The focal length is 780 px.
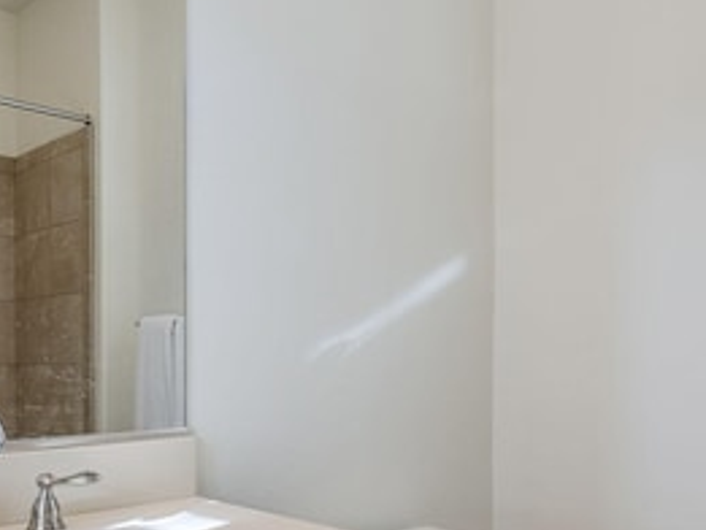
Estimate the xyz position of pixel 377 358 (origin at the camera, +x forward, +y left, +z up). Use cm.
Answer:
(159, -5, -19)

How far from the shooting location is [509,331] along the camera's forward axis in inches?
71.1

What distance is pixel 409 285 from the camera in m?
1.66

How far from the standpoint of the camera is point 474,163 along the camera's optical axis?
1.83 meters

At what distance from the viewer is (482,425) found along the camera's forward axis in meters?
1.79

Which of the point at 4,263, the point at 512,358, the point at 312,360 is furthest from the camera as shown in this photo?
the point at 512,358

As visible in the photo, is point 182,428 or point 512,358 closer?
point 182,428

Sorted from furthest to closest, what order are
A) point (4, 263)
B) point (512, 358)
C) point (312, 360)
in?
point (512, 358) > point (312, 360) > point (4, 263)

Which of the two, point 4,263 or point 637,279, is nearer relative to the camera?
point 4,263

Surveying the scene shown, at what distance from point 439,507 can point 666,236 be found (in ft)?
2.46

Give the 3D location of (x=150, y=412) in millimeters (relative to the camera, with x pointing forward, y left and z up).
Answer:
(1296, 321, -243)

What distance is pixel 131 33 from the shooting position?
136cm

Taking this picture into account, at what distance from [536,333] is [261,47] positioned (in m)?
0.83

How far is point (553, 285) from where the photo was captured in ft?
5.65

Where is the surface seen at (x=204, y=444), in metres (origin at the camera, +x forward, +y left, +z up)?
(1.34, 0.24, -0.31)

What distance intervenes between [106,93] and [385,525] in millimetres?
949

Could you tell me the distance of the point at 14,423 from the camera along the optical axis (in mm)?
1188

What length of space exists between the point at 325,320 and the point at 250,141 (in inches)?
13.8

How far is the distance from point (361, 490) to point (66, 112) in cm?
85

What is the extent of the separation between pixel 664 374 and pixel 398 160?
27.5 inches

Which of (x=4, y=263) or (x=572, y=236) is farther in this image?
(x=572, y=236)

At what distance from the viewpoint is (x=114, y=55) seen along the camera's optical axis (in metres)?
1.35

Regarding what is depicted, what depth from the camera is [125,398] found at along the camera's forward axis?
1.28 meters
